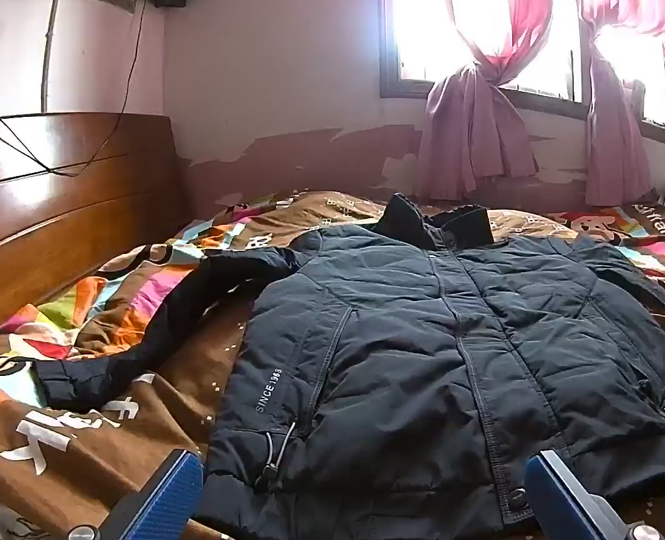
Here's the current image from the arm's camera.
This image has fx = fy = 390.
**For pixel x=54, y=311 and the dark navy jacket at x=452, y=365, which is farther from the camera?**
Pixel x=54, y=311.

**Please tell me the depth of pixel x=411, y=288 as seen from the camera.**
17.3 inches.

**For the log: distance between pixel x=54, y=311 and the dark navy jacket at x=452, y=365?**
26.3 inches.

